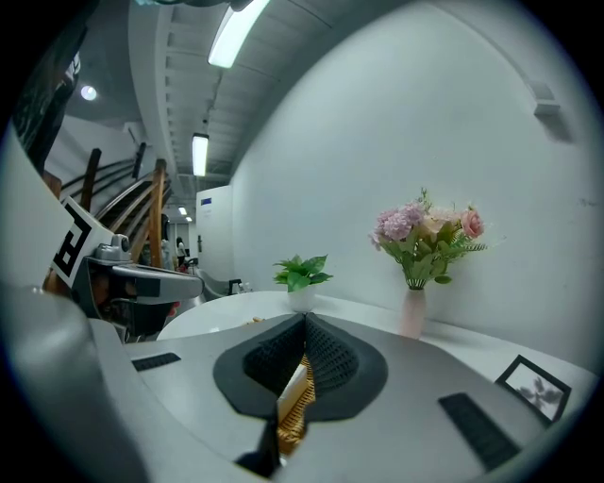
(1) The point at x=207, y=256 is how far from the camera?
Solution: 259.3 cm
(2) Give me the depth of the point at x=319, y=278.
Solution: 44.8 cm
(3) Estimate the camera's range to the point at x=220, y=278.
Solution: 253.7 cm
(4) What is the direct line distance between the point at x=207, y=256 and the point at x=187, y=219?
Solution: 203.4 cm
(5) Would you say the point at x=354, y=216 sits under 20 cm away from the camera? Answer yes or no.
Solution: no
(6) Using depth, how far is the point at x=429, y=194 from the point at x=220, y=278?
Solution: 311.5 cm
(7) The point at x=429, y=194 is how far from the camera?
Solution: 31.6 cm
(8) From the camera's point of view, which is nearer: the point at x=407, y=217 or the point at x=187, y=219?
Solution: the point at x=407, y=217
